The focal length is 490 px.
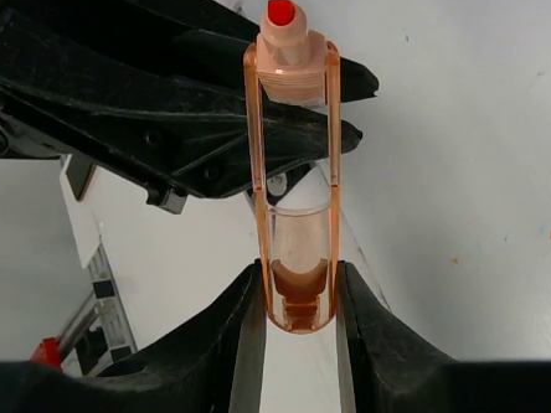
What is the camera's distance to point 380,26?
37.9cm

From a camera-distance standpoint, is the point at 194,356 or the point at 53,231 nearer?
the point at 194,356

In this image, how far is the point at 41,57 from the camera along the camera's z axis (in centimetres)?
16.2

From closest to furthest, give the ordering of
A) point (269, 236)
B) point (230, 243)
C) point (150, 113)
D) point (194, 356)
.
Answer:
1. point (194, 356)
2. point (269, 236)
3. point (150, 113)
4. point (230, 243)

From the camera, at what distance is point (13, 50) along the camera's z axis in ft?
0.523

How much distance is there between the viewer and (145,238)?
0.730m

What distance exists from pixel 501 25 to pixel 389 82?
0.095 meters

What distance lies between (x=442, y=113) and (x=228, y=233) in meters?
0.296

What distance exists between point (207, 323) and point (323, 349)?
2.6cm

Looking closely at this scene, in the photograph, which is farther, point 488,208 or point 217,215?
point 217,215

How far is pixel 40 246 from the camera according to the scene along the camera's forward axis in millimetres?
1200

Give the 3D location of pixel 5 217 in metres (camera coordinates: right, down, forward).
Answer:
(-0.562, 0.023, 1.073)

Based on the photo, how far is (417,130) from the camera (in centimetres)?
35.7

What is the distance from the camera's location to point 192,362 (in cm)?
7.5

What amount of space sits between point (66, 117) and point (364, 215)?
27.0 centimetres

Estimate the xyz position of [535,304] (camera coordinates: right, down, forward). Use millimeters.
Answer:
(164, 62, 295)

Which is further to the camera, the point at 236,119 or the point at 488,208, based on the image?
the point at 488,208

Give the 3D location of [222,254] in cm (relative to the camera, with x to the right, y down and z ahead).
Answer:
(-6.0, 5.6, 57.5)

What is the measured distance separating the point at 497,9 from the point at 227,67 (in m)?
0.216

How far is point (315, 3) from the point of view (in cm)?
43.3

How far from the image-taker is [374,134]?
1.278ft

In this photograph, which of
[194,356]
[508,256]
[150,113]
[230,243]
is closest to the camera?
[194,356]

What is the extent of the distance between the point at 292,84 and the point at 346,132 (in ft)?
0.152
